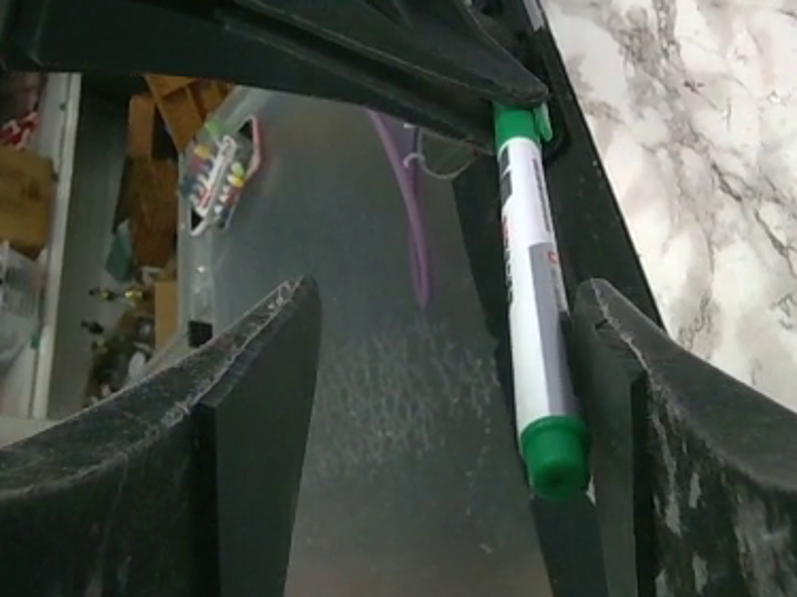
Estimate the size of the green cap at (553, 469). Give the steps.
Physical size ≈ 1.2 cm
Edges: (553, 417), (553, 498)
Size in pixels = 498 − 417 = 81 px
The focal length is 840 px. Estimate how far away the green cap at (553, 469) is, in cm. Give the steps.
Distance from the camera = focal length × physical size / size in pixels = 840 × 1.2 / 81 = 12.4 cm
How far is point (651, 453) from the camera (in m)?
0.09
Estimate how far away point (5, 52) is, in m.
0.20
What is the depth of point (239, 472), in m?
0.10
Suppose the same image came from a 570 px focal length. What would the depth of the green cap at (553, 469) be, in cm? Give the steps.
Distance from the camera = focal length × physical size / size in pixels = 570 × 1.2 / 81 = 8.4 cm
